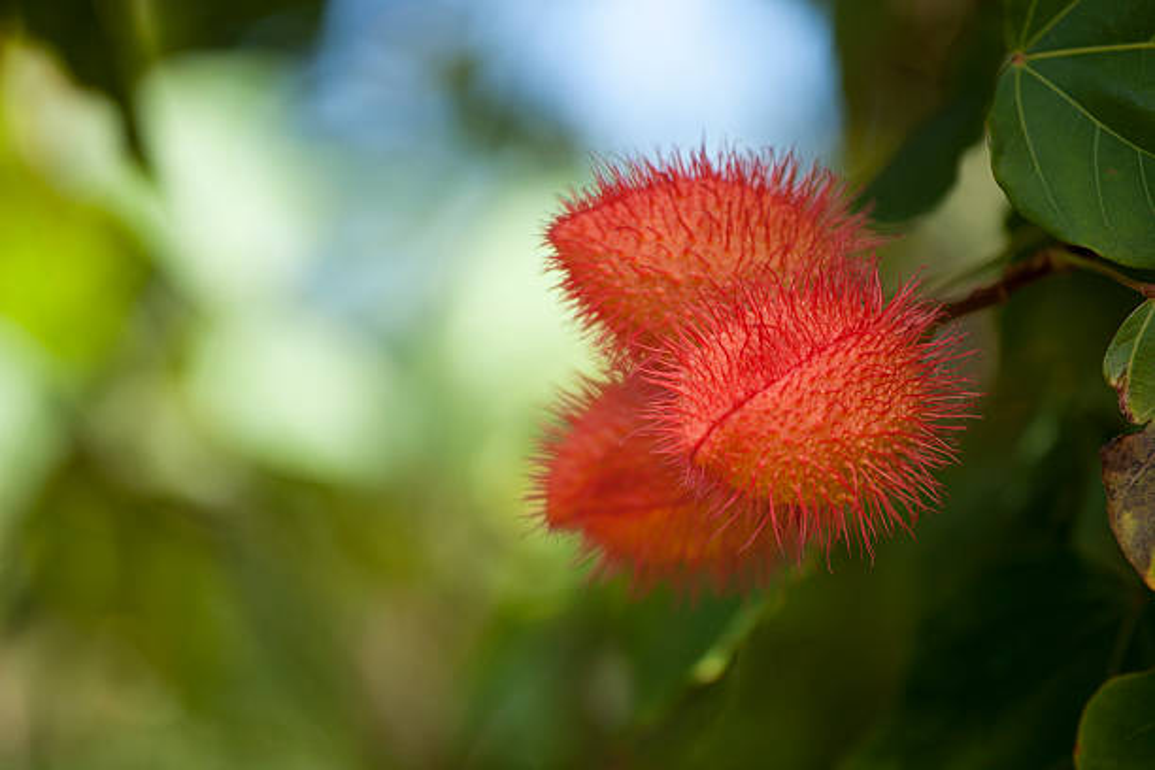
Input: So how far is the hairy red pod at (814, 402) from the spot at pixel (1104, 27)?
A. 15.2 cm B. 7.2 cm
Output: B
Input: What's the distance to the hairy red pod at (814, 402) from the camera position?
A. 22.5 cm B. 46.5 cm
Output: A
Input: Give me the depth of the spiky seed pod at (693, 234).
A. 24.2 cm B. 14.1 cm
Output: A
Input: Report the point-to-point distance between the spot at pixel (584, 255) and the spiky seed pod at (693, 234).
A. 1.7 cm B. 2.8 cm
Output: A
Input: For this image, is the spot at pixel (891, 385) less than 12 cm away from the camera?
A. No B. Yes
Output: A
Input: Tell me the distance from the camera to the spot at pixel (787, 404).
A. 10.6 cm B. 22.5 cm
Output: B
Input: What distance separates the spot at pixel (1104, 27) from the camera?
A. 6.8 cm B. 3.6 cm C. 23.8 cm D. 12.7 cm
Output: C
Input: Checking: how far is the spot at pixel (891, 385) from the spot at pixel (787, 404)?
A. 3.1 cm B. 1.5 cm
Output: B
